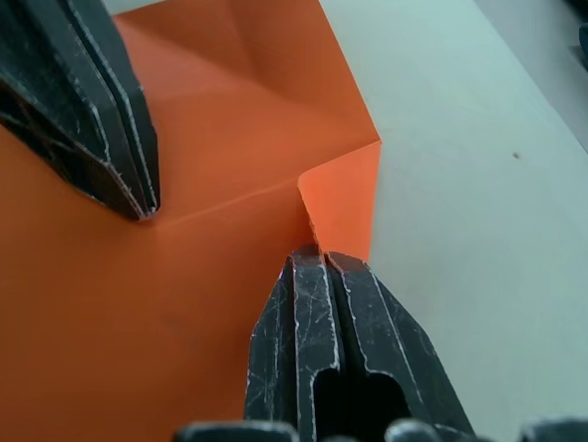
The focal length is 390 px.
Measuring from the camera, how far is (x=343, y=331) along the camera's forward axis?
6.7 centimetres

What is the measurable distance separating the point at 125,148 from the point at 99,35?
25 millimetres

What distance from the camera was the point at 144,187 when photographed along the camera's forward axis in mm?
97

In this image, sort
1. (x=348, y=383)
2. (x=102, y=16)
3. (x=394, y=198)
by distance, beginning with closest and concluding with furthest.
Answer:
(x=348, y=383) → (x=102, y=16) → (x=394, y=198)

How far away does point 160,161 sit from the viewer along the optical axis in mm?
112

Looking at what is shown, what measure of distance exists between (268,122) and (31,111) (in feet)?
0.21

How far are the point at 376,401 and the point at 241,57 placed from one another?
0.370 feet

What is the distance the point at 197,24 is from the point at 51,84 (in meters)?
0.07

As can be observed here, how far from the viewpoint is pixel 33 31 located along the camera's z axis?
74 mm

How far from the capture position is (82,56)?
8.0 centimetres

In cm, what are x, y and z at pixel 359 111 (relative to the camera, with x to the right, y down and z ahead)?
(2.3, -3.8, 13.4)

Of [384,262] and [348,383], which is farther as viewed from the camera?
[384,262]

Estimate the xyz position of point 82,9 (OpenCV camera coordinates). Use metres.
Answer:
(-0.045, -0.045, 0.082)

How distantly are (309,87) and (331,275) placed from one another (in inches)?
3.05

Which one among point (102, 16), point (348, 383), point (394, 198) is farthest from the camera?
point (394, 198)

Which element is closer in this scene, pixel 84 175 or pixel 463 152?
pixel 84 175

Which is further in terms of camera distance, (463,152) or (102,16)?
(463,152)

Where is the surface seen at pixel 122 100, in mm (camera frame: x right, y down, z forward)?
(-39, -27, 87)

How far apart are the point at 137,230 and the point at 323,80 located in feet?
0.26

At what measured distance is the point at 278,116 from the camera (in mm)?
125

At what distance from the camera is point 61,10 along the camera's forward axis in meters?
0.08

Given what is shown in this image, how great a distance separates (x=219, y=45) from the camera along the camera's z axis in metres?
0.13

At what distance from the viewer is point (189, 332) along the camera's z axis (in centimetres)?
9.6
